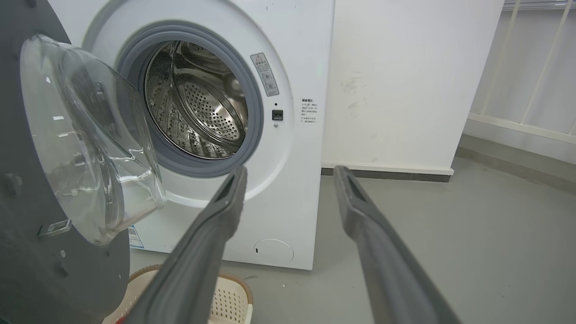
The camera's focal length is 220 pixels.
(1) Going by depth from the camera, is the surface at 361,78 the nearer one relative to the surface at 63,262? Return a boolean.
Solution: False
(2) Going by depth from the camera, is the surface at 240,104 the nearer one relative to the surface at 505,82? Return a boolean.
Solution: True
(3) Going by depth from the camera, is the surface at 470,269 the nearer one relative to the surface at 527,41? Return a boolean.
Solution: True
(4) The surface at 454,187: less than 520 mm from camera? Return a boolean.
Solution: False
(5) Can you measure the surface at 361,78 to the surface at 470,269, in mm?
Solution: 776
